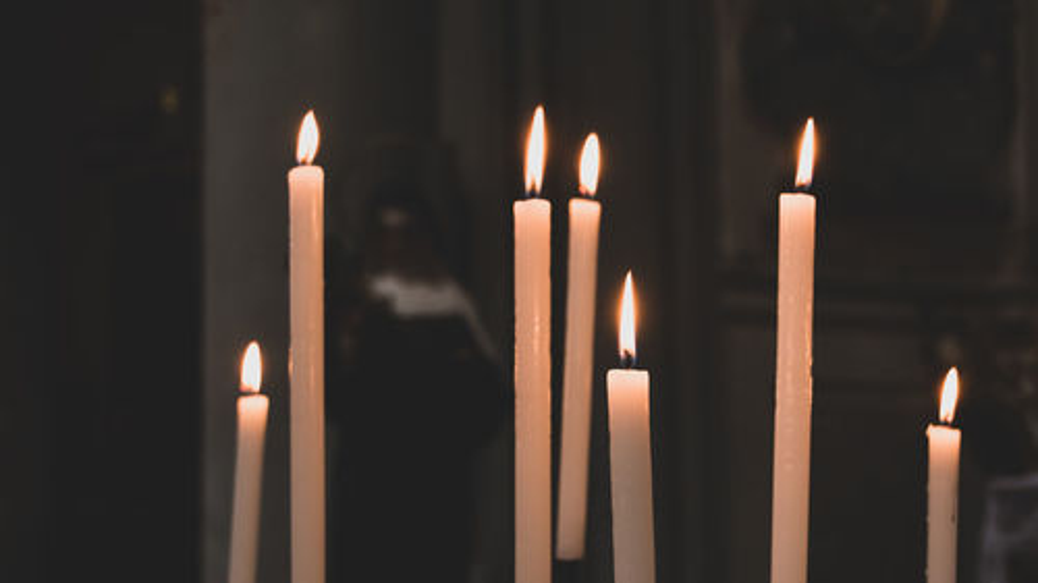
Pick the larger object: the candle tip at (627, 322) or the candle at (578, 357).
The candle.
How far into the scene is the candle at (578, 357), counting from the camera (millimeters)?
642 mm.
